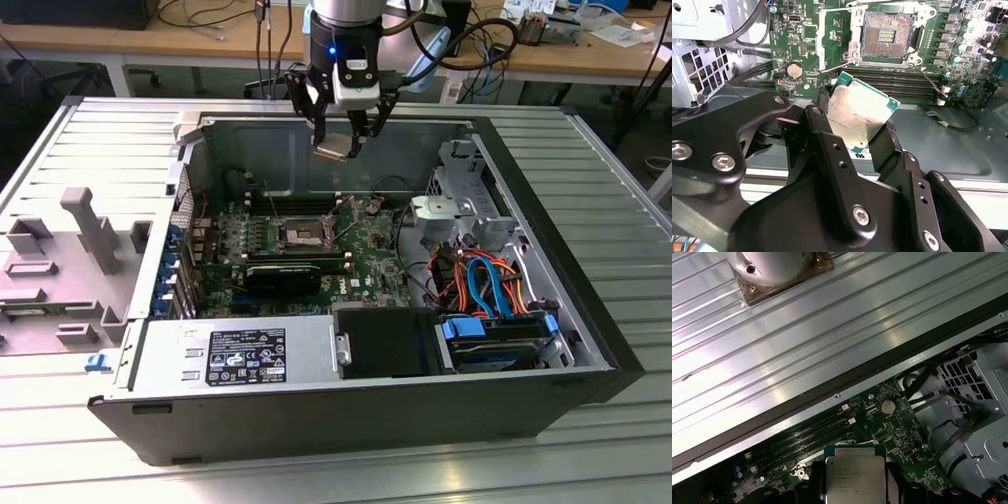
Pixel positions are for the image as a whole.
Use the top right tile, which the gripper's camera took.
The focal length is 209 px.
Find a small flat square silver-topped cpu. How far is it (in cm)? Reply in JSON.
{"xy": [857, 112], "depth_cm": 14.4}
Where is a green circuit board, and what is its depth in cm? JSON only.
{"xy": [798, 47], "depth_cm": 26.1}
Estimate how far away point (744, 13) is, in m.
0.251
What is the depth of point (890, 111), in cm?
14.4
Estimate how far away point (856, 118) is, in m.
0.146
